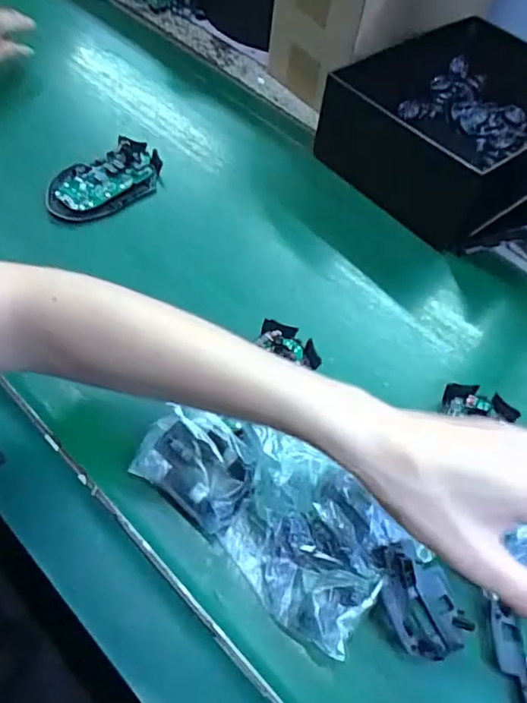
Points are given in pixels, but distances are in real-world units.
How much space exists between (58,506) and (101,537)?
34 mm

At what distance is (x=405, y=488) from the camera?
247 millimetres

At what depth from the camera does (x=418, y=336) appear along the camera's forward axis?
0.463m

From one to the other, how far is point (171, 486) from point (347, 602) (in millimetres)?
129

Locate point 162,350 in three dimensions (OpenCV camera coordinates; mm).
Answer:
(-51, -1, 281)

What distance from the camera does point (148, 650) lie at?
0.322 metres

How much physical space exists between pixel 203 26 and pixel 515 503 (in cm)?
63.8

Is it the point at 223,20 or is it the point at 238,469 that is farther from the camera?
the point at 223,20

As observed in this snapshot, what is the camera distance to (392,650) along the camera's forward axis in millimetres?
334

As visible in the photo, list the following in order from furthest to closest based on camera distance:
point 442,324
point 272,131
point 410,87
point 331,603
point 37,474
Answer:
point 410,87 → point 272,131 → point 442,324 → point 37,474 → point 331,603

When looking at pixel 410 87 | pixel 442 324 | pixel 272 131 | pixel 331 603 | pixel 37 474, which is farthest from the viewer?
pixel 410 87

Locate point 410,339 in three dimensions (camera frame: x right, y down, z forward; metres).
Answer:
(0.123, -0.010, 0.464)

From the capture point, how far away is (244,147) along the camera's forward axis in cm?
56.6

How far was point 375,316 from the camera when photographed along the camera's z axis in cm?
47.5

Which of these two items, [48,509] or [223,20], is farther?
[223,20]

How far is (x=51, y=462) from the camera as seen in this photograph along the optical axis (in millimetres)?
373

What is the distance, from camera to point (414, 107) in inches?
23.95

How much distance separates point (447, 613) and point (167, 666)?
0.564 feet

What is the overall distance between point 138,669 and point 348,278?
0.335 meters

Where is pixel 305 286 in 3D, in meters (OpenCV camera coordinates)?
(0.037, -0.057, 0.490)

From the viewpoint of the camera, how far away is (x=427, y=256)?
513mm

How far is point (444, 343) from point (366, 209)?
15.1cm

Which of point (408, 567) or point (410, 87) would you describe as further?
point (410, 87)
